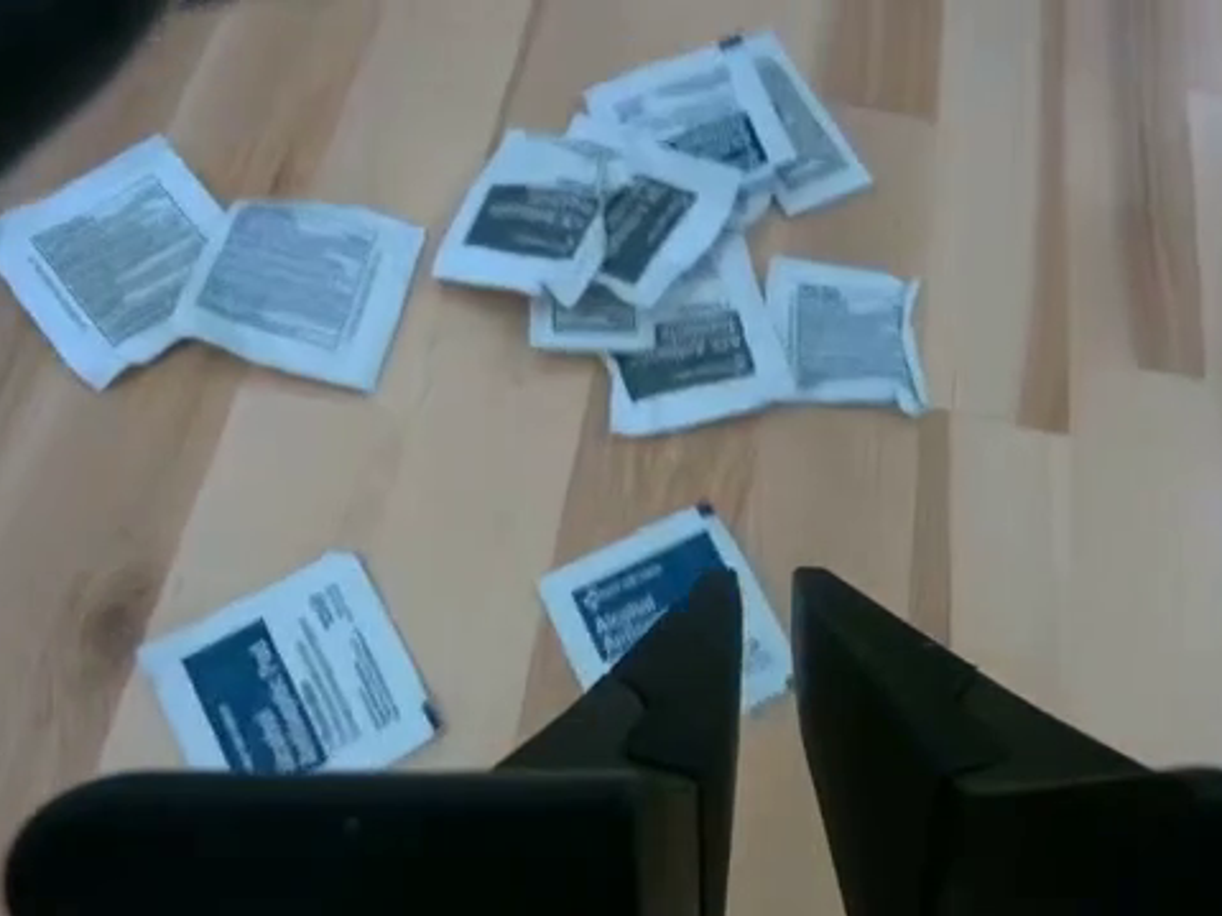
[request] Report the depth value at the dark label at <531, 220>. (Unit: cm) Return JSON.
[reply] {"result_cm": 22}
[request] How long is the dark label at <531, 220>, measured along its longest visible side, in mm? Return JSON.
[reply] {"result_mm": 31}
